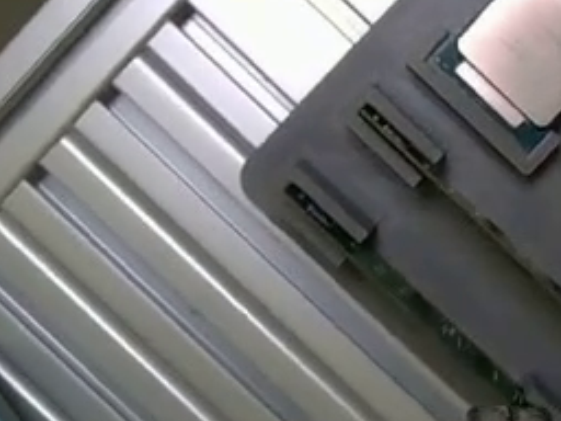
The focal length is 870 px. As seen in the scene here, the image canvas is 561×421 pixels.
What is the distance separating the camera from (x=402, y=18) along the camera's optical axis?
11.84 inches

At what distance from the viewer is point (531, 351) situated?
29.8 centimetres

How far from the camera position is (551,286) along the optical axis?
11.33 inches

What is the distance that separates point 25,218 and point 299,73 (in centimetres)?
11.6

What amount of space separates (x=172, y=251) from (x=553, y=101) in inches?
5.90

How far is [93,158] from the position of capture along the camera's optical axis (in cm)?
33.7

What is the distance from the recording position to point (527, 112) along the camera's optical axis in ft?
0.916

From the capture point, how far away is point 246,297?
328 millimetres

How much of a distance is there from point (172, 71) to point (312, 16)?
0.182ft

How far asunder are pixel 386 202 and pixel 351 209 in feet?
0.061

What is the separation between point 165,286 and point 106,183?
4.4 cm

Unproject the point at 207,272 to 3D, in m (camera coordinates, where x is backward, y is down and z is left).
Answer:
(-0.331, 0.023, 0.026)

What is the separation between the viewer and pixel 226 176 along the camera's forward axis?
0.325m

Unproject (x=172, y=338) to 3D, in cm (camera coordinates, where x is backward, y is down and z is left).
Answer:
(-33.5, 4.8, 3.9)

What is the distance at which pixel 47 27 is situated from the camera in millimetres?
333

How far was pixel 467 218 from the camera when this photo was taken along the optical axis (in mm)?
300

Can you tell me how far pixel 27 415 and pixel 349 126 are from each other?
0.537 ft

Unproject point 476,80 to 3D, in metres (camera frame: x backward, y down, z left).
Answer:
(-0.283, -0.044, -0.066)
